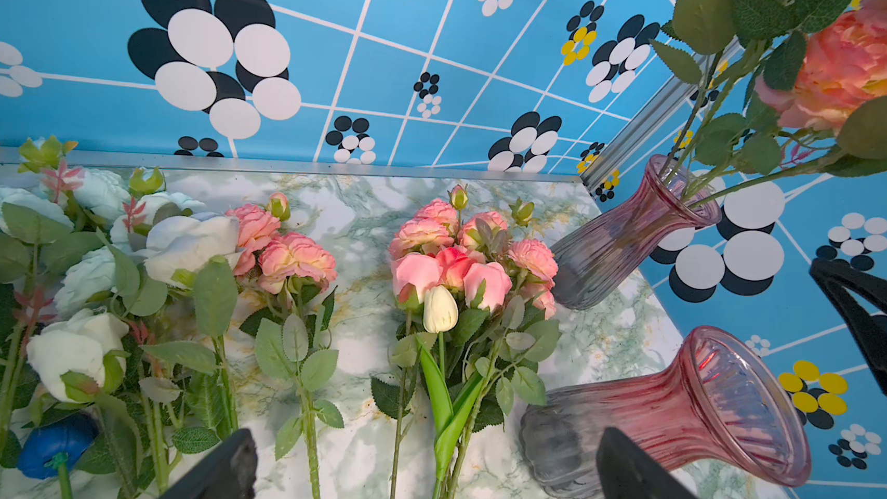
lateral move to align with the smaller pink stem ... left 133 millimetres
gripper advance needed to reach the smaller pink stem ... 241 millimetres
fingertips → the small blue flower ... 290 millimetres
